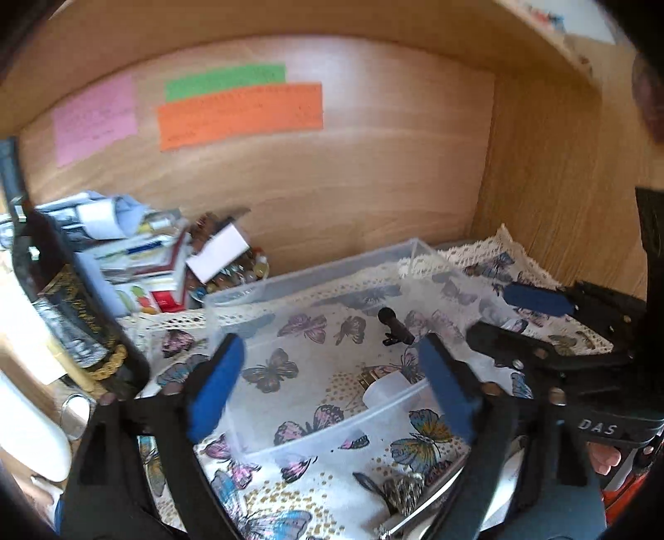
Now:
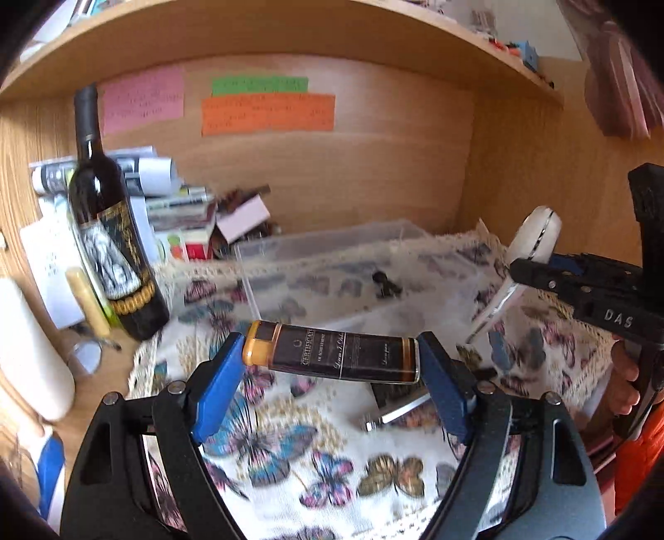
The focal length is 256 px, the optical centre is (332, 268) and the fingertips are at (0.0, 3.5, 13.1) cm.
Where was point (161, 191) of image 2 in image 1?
[113, 236]
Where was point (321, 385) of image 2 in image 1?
[315, 468]
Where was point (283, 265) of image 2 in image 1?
[271, 305]
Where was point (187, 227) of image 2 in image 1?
[150, 275]
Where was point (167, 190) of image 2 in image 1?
[119, 235]
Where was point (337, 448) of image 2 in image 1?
[333, 533]
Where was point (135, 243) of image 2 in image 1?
[92, 308]
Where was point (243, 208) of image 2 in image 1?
[216, 241]
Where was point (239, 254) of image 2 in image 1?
[216, 303]
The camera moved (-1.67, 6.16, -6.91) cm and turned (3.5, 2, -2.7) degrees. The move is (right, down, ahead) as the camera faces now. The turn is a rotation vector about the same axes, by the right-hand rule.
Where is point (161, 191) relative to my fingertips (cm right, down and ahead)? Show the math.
In image 1: (113, 236)
Lens distortion: too large to triangulate
Estimated depth ≈ 24.4 cm
Right of the camera ≈ -20.2 cm
Down from the camera ≈ -9.2 cm
Offset = (right, down, depth) − fingertips = (-20.2, -9.2, 24.4) − (0.0, 3.5, 13.1) = (-20.2, -12.7, 11.3) cm
If I closed now, would that point be between the fingertips? no
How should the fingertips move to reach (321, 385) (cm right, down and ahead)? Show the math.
In image 1: (315, 468)
Lens distortion: too large to triangulate
Estimated depth ≈ 22.0 cm
Right of the camera ≈ -1.0 cm
Down from the camera ≈ 10.8 cm
Offset = (right, down, depth) − fingertips = (-1.0, 10.8, 22.0) − (0.0, 3.5, 13.1) = (-1.0, 7.3, 8.9) cm
If I closed now, would that point be between the fingertips? no
